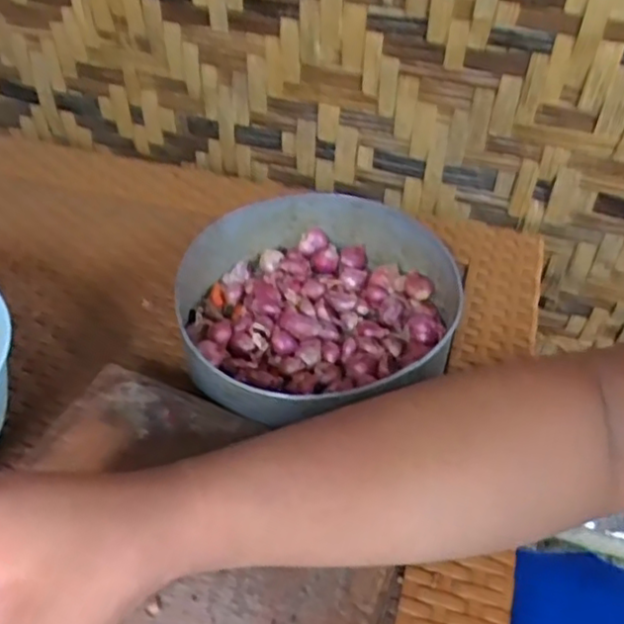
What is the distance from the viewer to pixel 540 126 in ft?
2.21

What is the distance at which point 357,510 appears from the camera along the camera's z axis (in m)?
0.31

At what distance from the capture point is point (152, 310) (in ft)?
1.77

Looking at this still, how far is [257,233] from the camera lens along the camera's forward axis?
544mm

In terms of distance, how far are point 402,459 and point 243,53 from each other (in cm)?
54.2

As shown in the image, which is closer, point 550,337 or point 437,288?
point 437,288

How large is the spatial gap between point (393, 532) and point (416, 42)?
1.685 feet

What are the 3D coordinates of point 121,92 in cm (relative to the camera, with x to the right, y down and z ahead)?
(-23.3, -26.8, 82.0)

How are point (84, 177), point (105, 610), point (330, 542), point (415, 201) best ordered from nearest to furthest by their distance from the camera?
point (105, 610), point (330, 542), point (84, 177), point (415, 201)

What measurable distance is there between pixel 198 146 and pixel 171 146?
0.04m

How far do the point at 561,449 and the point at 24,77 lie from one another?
0.80 metres

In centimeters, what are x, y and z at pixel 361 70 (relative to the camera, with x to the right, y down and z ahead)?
(5.2, -25.2, 70.1)

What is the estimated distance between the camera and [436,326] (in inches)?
19.37

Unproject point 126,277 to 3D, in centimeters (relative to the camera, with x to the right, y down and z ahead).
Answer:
(-15.7, -2.9, 56.9)

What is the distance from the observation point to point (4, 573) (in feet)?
0.80

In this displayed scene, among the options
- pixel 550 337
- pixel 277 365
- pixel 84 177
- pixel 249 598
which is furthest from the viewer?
pixel 550 337

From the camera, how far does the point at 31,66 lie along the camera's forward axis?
0.84 meters

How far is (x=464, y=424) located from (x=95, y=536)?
0.601 ft

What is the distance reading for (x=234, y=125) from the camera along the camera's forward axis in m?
0.79

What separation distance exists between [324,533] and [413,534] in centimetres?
4.7

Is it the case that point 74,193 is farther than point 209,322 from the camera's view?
Yes

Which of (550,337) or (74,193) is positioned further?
(550,337)

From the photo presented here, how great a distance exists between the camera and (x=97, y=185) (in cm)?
65.5
